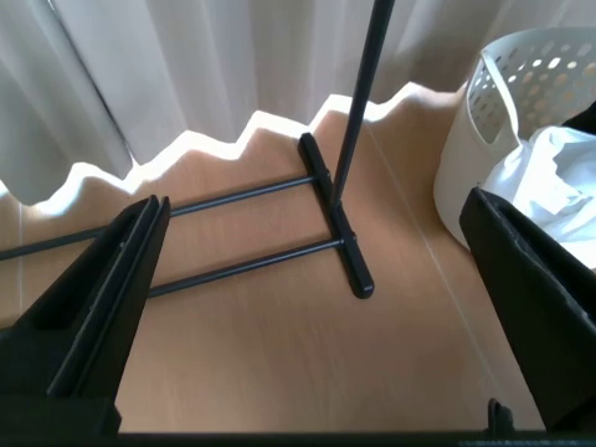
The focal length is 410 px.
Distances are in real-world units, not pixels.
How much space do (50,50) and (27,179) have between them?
0.32 metres

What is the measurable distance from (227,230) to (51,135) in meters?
0.40

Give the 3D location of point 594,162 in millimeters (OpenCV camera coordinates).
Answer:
(402, -84, 562)

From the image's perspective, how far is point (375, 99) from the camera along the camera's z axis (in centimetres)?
100.7

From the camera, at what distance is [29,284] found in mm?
796

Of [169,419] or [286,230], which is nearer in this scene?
[169,419]

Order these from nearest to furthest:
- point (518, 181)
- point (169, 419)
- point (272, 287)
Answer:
point (518, 181) < point (169, 419) < point (272, 287)

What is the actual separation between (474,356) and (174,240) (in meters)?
0.64

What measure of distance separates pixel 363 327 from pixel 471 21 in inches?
26.89

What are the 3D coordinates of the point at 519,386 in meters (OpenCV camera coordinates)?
(0.407, 0.300, 0.756)

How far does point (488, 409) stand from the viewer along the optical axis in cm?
73.4

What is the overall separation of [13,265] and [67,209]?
154 millimetres

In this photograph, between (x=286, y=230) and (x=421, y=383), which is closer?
(x=421, y=383)

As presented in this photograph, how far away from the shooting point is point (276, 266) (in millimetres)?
837

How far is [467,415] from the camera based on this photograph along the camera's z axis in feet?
2.38

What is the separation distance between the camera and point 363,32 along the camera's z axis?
0.84 m

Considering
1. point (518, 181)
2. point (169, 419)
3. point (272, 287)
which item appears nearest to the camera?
point (518, 181)

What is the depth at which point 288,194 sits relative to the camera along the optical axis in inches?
36.04

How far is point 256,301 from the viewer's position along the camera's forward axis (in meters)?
0.80

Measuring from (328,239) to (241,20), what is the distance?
450mm

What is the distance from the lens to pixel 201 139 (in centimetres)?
95.7

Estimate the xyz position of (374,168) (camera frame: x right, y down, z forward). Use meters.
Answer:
(0.180, -0.131, 0.965)
